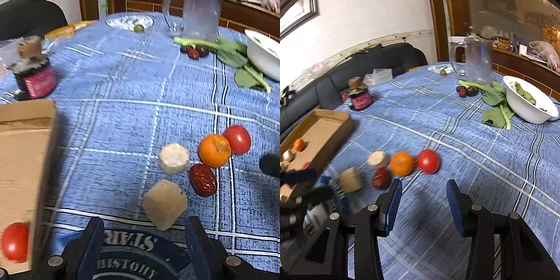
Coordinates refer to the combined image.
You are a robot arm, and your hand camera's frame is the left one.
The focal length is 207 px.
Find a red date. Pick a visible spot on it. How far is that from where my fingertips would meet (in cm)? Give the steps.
Where the fingertips would meet: at (144, 221), depth ≈ 13.1 cm
Red date: at (203, 179), depth ≈ 17.2 cm
Ahead = object depth - fingertip depth = 17.2 - 13.1 = 4.1 cm
Right of the fingertips ≈ 5.0 cm
Down from the fingertips ≈ -2.5 cm
Distance = √(ahead² + right² + down²) = √(4.1² + 5.0² + (-2.5)²) = 6.9 cm
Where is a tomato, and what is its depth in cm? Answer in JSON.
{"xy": [15, 242], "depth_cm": 12.2}
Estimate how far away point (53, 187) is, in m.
0.18
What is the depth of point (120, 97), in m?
0.25
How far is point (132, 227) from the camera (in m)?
0.16
